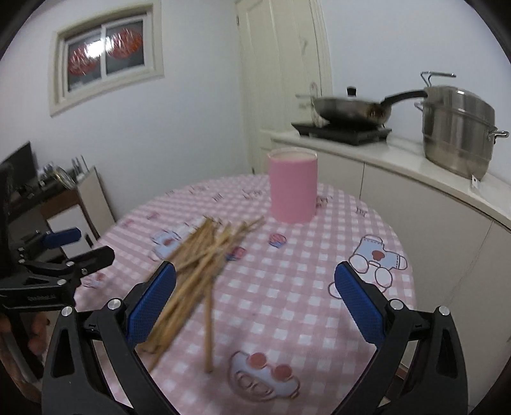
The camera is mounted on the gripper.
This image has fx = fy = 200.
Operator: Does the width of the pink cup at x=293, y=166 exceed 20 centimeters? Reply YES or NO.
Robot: NO.
